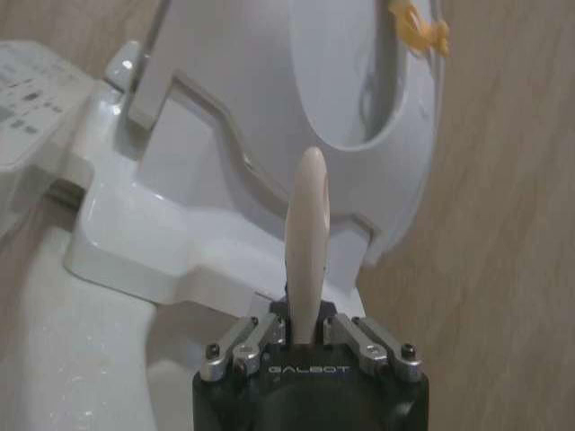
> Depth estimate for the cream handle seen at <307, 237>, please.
roughly 15.5 cm
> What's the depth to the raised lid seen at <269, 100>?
roughly 28.9 cm
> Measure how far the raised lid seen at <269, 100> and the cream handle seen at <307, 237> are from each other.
roughly 16.7 cm
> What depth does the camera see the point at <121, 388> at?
roughly 19.4 cm
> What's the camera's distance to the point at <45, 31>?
roughly 45.3 cm
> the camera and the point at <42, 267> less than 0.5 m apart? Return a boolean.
true
